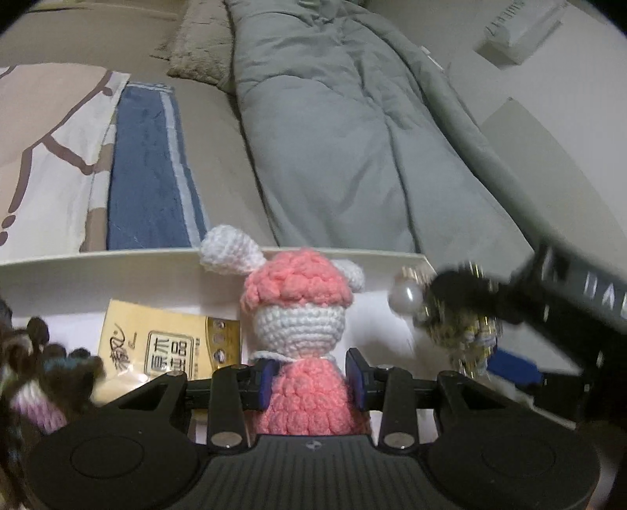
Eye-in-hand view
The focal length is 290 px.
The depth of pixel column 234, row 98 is 45.8 cm.
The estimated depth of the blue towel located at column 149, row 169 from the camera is 21.6 cm.
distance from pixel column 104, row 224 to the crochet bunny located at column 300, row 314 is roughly 14.5 cm
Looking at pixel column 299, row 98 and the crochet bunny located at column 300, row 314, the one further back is pixel column 299, row 98.
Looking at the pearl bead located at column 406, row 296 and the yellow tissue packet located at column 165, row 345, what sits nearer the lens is the yellow tissue packet.
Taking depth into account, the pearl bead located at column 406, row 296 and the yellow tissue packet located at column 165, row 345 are 12.3 cm apart.
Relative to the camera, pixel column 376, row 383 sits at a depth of 10.5 cm.
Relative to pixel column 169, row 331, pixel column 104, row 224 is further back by 2.6 cm.
